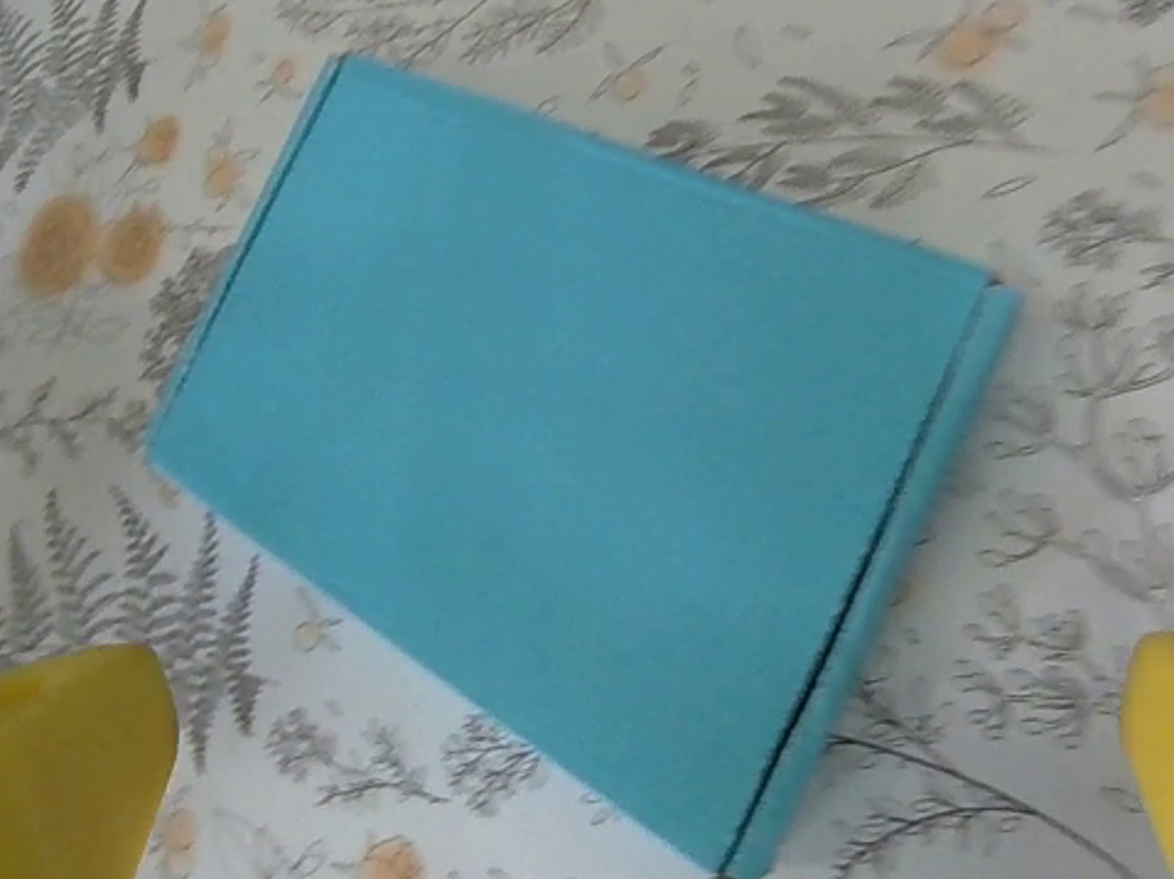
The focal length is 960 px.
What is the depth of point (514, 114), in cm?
24.7
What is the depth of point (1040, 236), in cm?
21.5
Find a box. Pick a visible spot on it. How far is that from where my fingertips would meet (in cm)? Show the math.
Where the fingertips would meet: pixel (648, 686), depth ≈ 9.3 cm
Box: pixel (598, 418), depth ≈ 22.0 cm
Ahead = object depth − fingertip depth = 22.0 − 9.3 = 12.7 cm
Right of the fingertips ≈ -1.0 cm
Down from the fingertips ≈ -1.3 cm
Distance = √(ahead² + right² + down²) = √(12.7² + (-1.0)² + (-1.3)²) = 12.8 cm
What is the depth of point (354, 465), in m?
0.241
